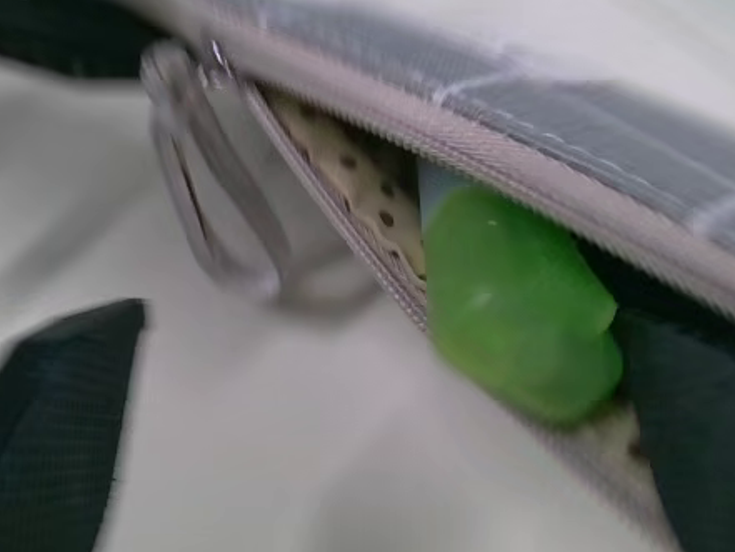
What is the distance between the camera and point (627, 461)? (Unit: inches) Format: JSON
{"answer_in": 3.7}
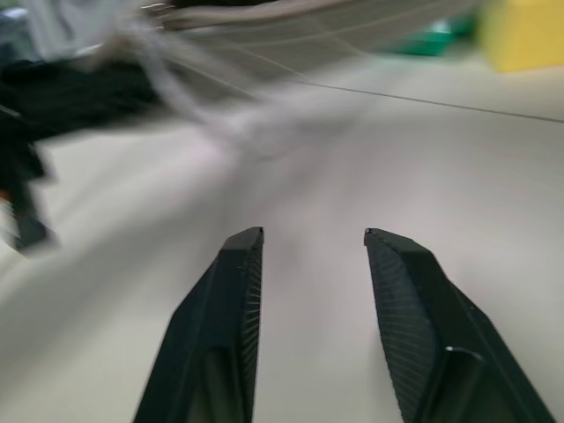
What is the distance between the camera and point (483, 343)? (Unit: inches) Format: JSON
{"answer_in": 2.4}
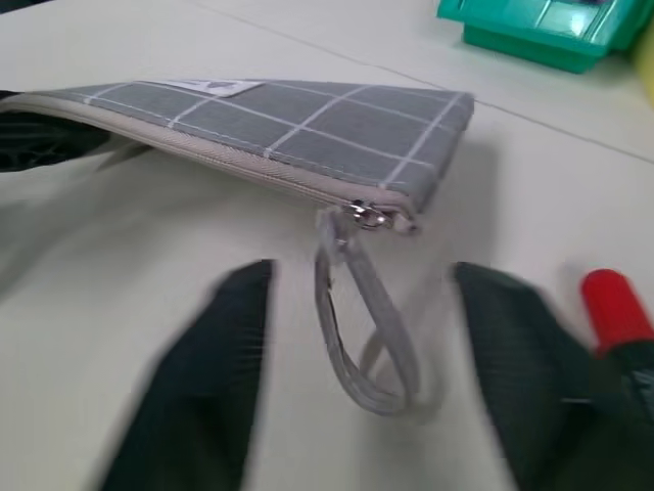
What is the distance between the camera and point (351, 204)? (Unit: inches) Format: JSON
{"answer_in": 4.7}
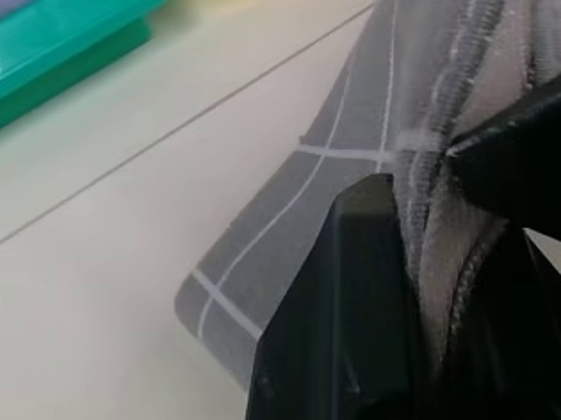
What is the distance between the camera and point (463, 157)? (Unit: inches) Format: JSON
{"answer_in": 2.5}
